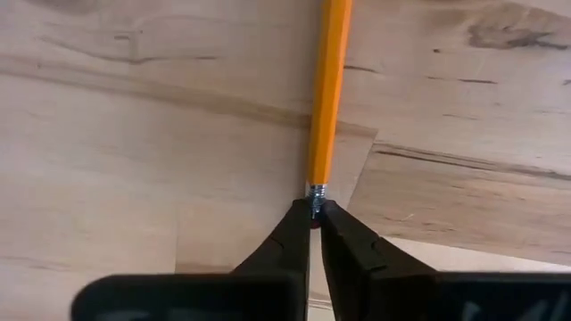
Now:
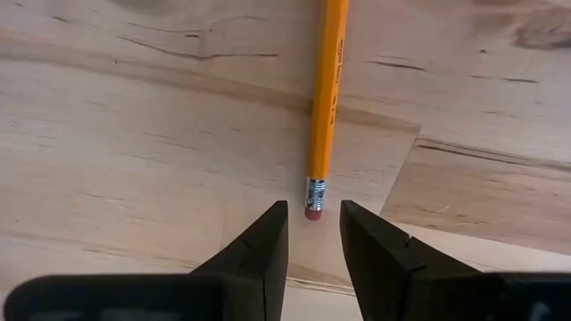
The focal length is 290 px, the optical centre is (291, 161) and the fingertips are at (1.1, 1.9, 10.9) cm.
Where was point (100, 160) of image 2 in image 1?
[37, 173]
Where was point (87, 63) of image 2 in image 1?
[8, 68]
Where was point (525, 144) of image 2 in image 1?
[486, 147]
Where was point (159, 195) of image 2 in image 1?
[105, 208]
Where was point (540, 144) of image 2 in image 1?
[502, 147]
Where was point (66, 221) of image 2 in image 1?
[10, 237]
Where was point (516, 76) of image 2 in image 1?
[472, 76]
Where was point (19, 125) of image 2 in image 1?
out of view
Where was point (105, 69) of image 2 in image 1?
[29, 75]
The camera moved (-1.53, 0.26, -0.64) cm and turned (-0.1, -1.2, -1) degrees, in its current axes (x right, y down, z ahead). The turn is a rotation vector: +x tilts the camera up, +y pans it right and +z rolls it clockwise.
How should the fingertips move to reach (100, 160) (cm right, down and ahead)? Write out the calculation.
Same point in image 1: (37, 173)
Lens distortion: small
Corrected for the turn = (37, 173) rotated by (0.1, 1.2, 1) degrees = (47, 168)
Parallax in x = 47 - 100 = -53 px
Pixels from centre = 47 - 291 = -244 px
Depth = (focal length · move right - pixels from centre · move ahead) / parallax = (290 · (-1.53) - (-244) · (-0.64)) / (-53) = (-443.7 - 156.16) / (-53) = -599.86 / (-53) = 11.3 cm
Right of the camera = (x - centre x) · depth / focal length = (100 - 291) · 11.3 / 290 = -7.4 cm
Down from the camera = (y - centre y) · depth / focal length = (160 - 161) · 11.3 / 290 = 0.0 cm
Offset = (right, down, depth) - fingertips = (-7.4, 0.0, 11.3) - (1.1, 1.9, 10.9) = (-8.5, -1.9, 0.4) cm
Between the fingers? no
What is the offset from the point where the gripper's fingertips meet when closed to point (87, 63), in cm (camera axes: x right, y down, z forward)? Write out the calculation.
Same point in image 1: (8, 68)
Lens distortion: small
Corrected for the turn = (8, 68) rotated by (0.1, 1.2, 1) degrees = (21, 65)
Parallax in x = 21 - 87 = -66 px
Pixels from centre = 21 - 291 = -270 px
Depth = (focal length · move right - pixels from centre · move ahead) / parallax = (290 · (-1.53) - (-270) · (-0.64)) / (-66) = (-443.7 - 172.8) / (-66) = -616.5 / (-66) = 9.3 cm
Right of the camera = (x - centre x) · depth / focal length = (87 - 291) · 9.3 / 290 = -6.5 cm
Down from the camera = (y - centre y) · depth / focal length = (63 - 161) · 9.3 / 290 = -3.1 cm
Offset = (right, down, depth) - fingertips = (-6.5, -3.1, 9.3) - (1.1, 1.9, 10.9) = (-7.6, -5.0, -1.6) cm
Between the fingers? no
